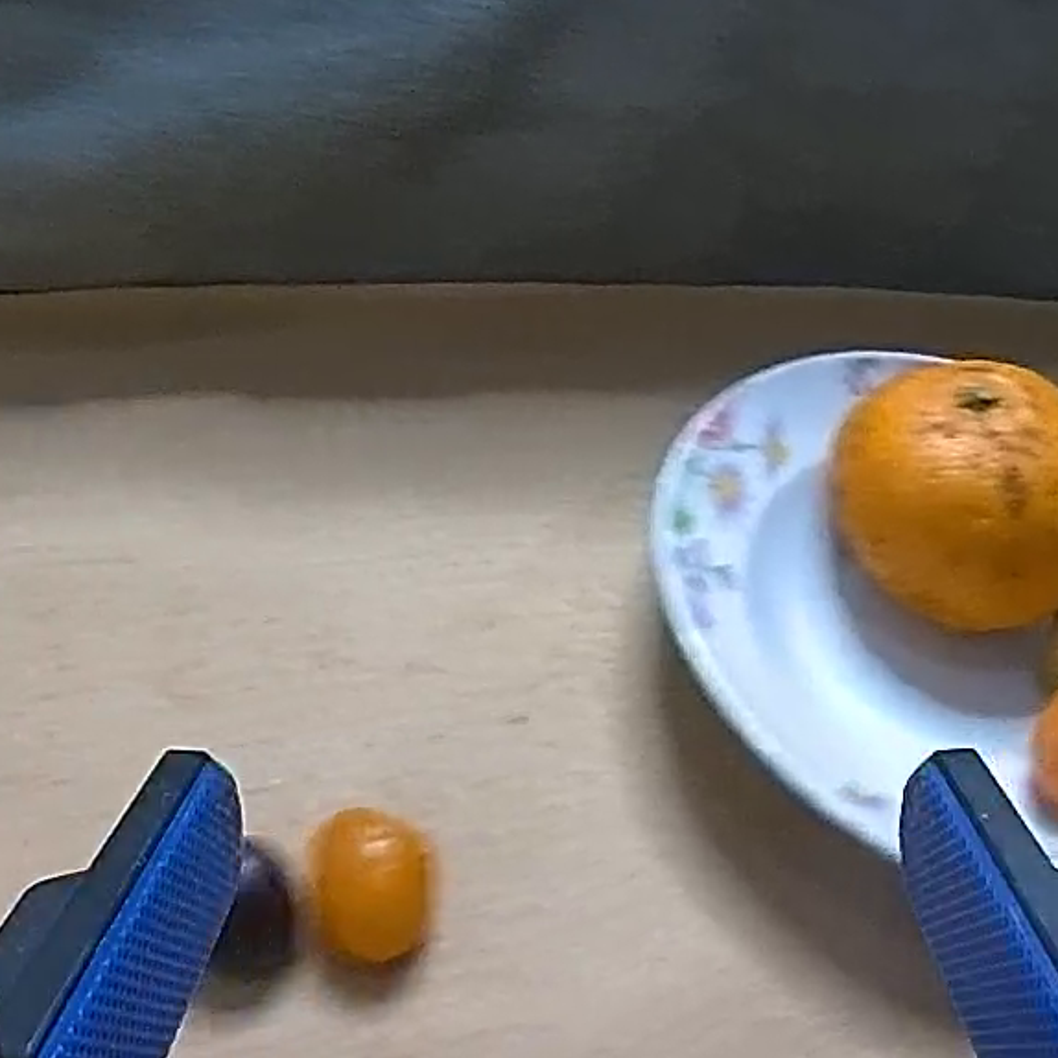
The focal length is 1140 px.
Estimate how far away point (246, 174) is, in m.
0.273
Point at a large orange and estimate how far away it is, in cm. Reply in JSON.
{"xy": [966, 480], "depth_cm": 24.8}
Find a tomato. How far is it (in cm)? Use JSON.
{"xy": [373, 870], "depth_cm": 19.3}
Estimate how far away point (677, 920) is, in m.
0.214
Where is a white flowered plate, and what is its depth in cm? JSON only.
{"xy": [824, 679], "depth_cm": 25.9}
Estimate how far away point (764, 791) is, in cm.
23.9
